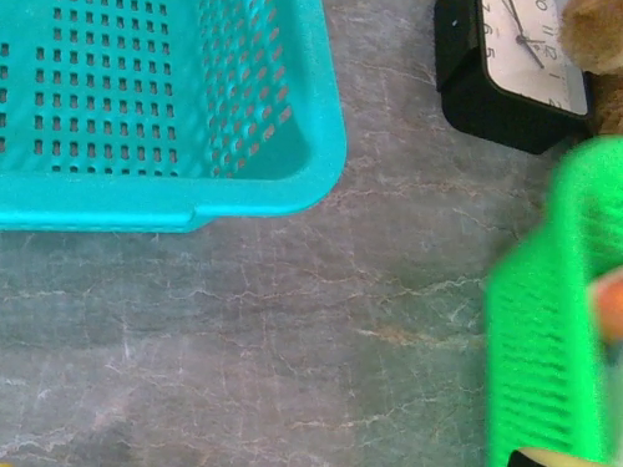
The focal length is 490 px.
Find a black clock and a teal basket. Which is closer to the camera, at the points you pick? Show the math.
Black clock: at (512, 90), depth ≈ 33.5 cm
Teal basket: at (163, 112), depth ≈ 28.8 cm
Compare the depths: 28.8 < 33.5
Answer: teal basket
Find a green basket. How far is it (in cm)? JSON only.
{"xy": [601, 224], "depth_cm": 29.6}
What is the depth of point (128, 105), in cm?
28.2
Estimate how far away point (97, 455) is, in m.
0.23
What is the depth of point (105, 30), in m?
0.29
